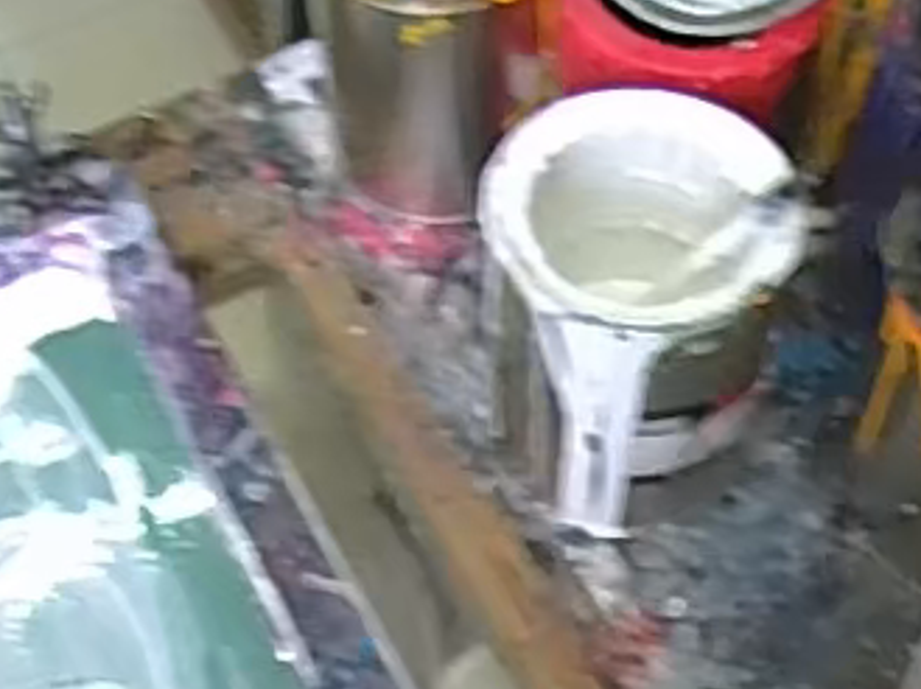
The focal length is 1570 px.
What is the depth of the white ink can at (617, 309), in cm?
61.5
